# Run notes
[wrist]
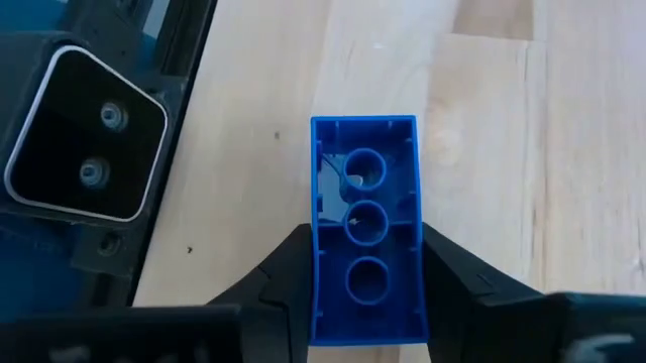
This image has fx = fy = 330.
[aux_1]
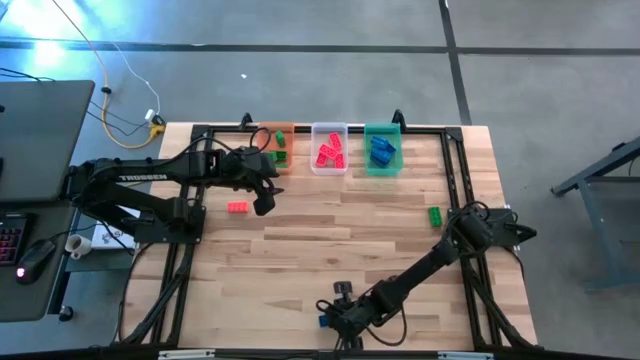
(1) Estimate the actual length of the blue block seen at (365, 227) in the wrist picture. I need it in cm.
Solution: 6.1 cm
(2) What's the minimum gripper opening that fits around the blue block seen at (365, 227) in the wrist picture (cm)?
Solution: 2.9 cm
